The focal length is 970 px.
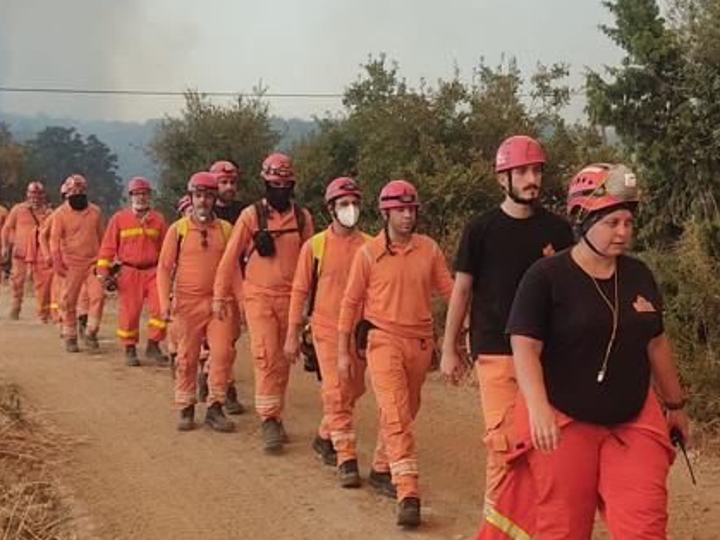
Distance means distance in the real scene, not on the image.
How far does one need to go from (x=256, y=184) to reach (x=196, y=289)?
972cm

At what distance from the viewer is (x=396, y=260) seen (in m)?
6.47

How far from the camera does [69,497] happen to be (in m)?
6.86

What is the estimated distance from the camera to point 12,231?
17.0 m

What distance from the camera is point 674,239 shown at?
9300 millimetres

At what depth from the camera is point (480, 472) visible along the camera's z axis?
7390mm

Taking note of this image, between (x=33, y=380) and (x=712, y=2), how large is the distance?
8.15 meters

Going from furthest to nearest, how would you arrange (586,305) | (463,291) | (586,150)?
1. (586,150)
2. (463,291)
3. (586,305)

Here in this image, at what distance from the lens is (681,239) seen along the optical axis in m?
8.81

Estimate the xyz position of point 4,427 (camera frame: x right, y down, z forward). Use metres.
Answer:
(-2.85, 1.28, 8.16)

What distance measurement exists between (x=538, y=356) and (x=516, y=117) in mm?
9467

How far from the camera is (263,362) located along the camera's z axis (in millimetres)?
8304

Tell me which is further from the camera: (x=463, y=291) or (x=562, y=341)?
(x=463, y=291)

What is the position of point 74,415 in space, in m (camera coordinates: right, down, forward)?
(-2.66, 1.37, 9.44)

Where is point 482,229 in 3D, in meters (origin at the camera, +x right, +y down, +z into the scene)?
(0.69, -0.23, 5.45)

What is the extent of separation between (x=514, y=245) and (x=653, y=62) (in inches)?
184

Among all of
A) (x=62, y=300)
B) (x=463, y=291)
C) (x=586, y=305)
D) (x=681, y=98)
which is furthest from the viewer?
(x=62, y=300)

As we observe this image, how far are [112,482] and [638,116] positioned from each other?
5.85 m

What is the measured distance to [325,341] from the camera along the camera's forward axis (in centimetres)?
734

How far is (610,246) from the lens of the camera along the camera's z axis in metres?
4.08

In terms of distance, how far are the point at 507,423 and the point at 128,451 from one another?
4.31m

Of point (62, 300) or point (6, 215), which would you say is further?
point (6, 215)

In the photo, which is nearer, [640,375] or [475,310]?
[640,375]
